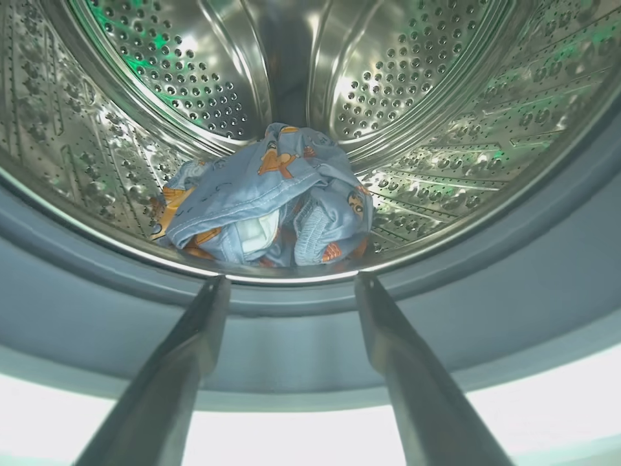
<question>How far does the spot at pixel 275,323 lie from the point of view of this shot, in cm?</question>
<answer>Around 18.6 centimetres.</answer>
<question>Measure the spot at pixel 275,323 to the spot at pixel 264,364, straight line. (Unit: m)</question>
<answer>About 0.025 metres apart.</answer>
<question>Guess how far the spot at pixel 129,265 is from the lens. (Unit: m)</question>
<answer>Roughly 0.188 metres.</answer>
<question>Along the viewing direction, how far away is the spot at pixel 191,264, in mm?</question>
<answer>The spot at pixel 191,264 sits about 207 millimetres away.</answer>
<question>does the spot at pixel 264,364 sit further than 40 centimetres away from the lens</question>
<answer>no</answer>
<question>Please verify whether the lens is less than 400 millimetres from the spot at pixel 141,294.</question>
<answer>yes</answer>
